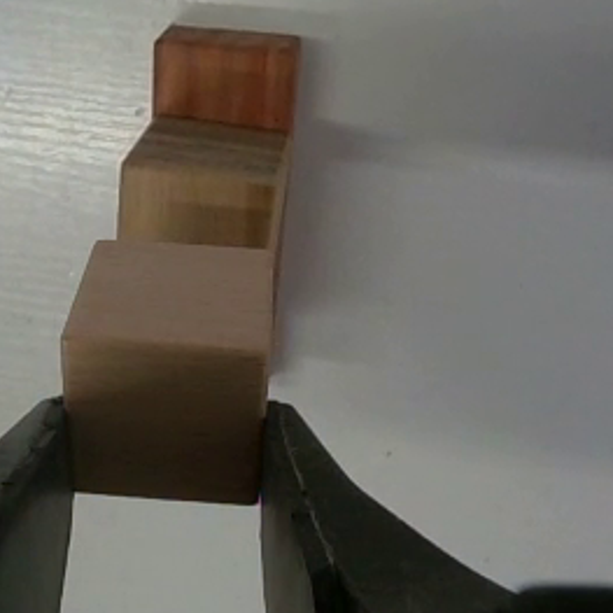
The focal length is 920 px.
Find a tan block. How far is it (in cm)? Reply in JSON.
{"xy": [168, 325], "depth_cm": 13.4}
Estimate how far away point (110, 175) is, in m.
0.221
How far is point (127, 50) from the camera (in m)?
0.205
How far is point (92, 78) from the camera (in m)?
0.210
